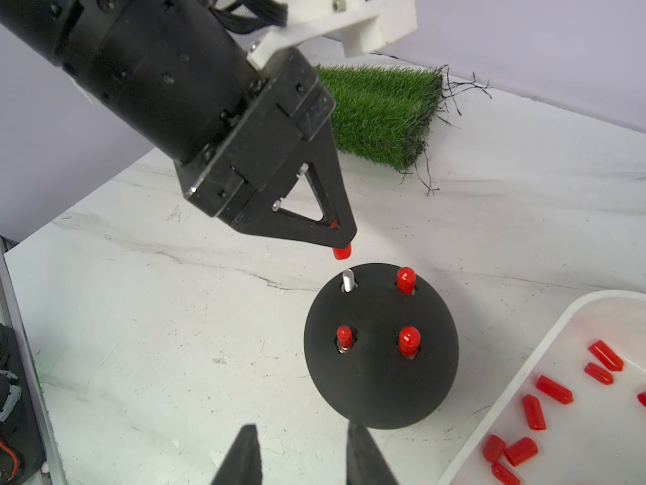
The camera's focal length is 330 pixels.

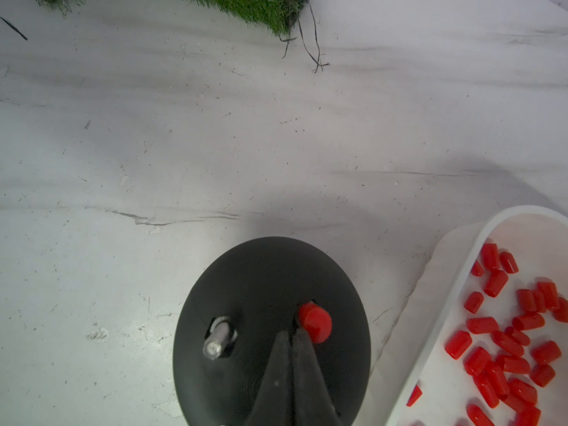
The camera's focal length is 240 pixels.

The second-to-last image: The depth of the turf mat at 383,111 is 0.44 meters.
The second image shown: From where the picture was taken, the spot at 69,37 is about 0.25 meters away.
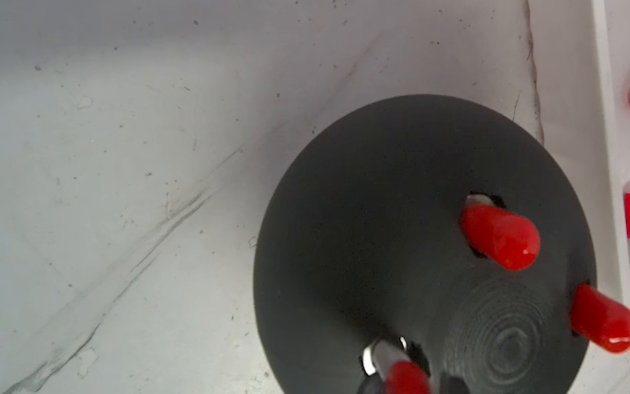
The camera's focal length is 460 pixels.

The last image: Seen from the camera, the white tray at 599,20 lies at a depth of 0.16 meters.
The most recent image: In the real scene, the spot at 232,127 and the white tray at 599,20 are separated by 0.16 meters, point to point.
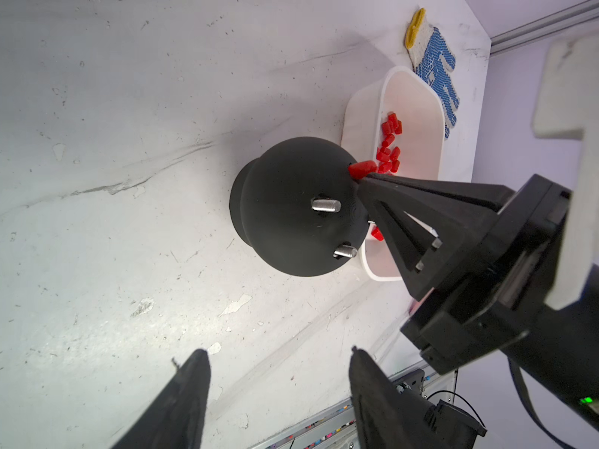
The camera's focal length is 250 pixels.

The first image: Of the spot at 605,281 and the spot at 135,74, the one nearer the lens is the spot at 135,74.
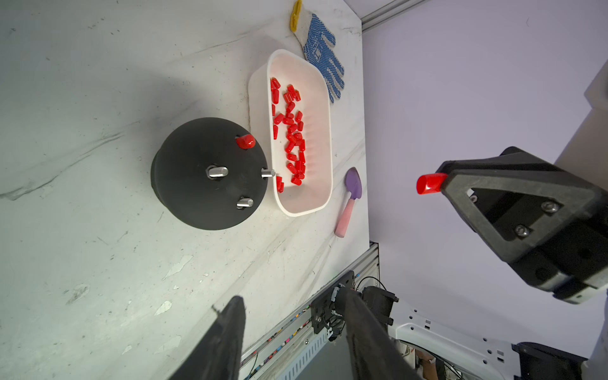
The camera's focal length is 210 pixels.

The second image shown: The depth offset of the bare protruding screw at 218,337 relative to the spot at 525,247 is -0.11 meters.
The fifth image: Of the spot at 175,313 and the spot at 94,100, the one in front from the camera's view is the spot at 94,100.
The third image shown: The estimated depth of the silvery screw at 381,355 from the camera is 0.12 meters.
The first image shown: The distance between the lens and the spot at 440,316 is 0.23 meters.
